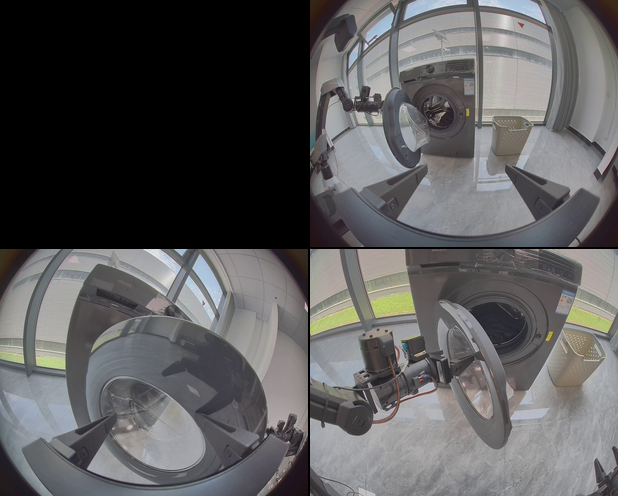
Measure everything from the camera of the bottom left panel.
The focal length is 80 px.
Work out how far the spot at 212,310 is from the camera's viewpoint. Measure in millimetres. Reply in plain English. 1394 millimeters, roughly.
Estimate the distance that separates the spot at 120,312 and the spot at 212,310. Measure in millimetres. Reply in plain English. About 2262 millimeters.
depth from camera for the spot at 85,365
Measure in millimetres. Reply in plain English. The camera is 212 millimeters from the spot at 85,365.
Judge whether the spot at 120,312 lies more than 300 millimeters away from the camera. Return a boolean. False
Need to know if the spot at 144,314 is further from the camera than the spot at 219,324. Return a boolean. False
